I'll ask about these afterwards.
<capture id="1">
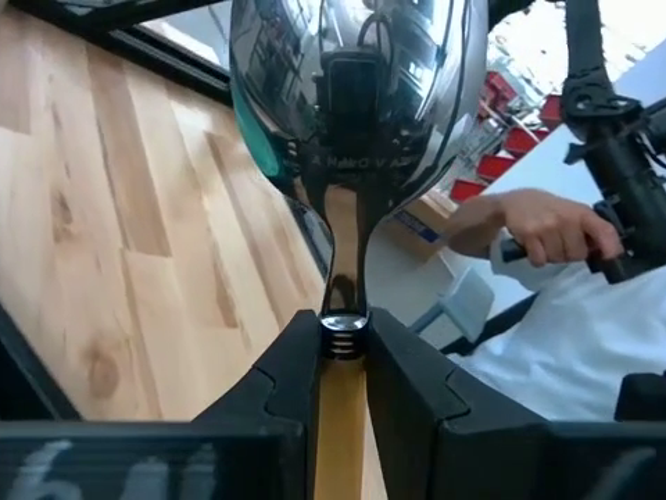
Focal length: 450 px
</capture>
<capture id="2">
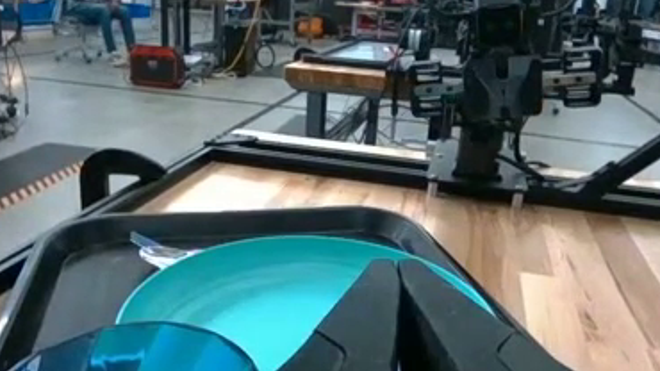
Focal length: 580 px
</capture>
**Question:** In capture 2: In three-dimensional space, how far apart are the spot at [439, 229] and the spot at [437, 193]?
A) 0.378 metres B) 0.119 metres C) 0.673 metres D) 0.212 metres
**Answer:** B)

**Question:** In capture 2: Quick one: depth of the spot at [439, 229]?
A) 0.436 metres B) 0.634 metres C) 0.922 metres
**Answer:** B)

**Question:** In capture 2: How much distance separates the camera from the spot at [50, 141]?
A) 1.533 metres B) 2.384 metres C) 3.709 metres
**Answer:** C)

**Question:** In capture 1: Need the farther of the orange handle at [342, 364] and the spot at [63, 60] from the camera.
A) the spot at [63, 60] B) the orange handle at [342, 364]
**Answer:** A)

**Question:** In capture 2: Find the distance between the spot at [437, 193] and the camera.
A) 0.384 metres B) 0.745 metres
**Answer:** B)

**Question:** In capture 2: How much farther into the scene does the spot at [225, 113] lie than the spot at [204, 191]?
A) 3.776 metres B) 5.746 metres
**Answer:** A)

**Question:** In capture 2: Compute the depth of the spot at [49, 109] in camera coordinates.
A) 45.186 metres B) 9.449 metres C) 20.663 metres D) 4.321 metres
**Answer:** D)

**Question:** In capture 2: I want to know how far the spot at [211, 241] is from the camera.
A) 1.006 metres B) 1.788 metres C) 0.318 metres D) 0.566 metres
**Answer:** D)

